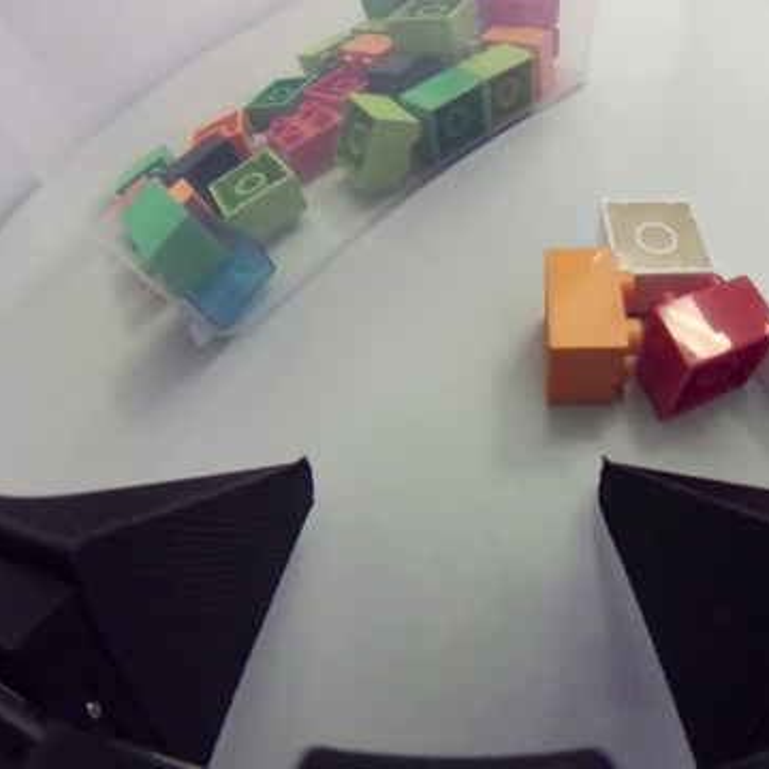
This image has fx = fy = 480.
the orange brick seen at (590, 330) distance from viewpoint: 11.1 centimetres
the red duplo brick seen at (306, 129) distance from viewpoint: 13.5 centimetres
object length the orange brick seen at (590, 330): 4.1 centimetres
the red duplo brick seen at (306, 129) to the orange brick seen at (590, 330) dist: 10.4 centimetres
